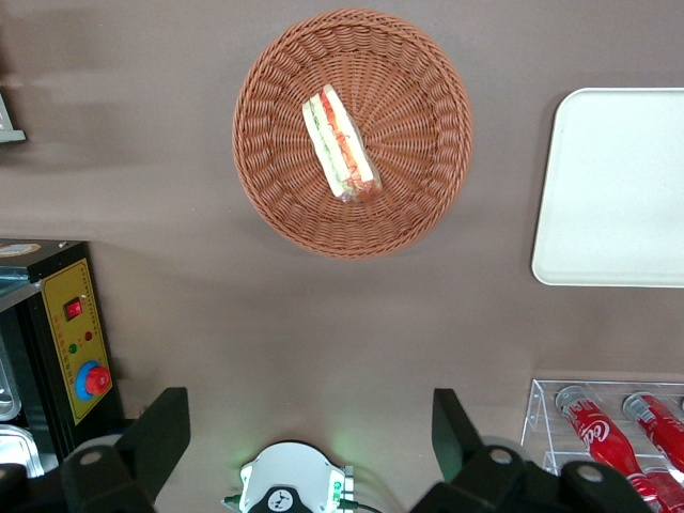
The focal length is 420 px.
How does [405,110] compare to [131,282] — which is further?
[131,282]

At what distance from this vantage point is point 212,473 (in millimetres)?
769

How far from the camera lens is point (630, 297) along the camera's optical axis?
1.994 feet

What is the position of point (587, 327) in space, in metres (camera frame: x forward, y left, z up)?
(0.628, -0.370, -0.100)

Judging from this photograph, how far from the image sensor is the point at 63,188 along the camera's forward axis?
23.72 inches

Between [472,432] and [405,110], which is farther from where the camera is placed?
[405,110]

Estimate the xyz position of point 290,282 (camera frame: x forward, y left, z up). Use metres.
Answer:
(0.631, 0.083, -0.031)

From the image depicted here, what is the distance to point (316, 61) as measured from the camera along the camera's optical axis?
51.4 centimetres

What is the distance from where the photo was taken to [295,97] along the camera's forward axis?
531 millimetres

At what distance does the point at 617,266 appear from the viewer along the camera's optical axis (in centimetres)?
59.1

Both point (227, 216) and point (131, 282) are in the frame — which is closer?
point (227, 216)

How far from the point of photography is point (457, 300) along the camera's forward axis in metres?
0.63

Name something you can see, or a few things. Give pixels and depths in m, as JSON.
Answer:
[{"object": "black control box", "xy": [64, 332], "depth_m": 0.581}, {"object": "reddish-brown wicker basket", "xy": [417, 128], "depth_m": 0.531}, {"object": "sandwich", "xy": [340, 148], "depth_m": 0.462}, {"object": "cream-white tray", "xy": [620, 192], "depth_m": 0.557}]

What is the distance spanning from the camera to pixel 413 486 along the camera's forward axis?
0.75 metres

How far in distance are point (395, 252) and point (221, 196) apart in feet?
0.86

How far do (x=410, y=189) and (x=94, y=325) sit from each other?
1.732 ft

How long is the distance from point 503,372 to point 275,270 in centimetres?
39.7

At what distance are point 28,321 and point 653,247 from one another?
2.788 feet
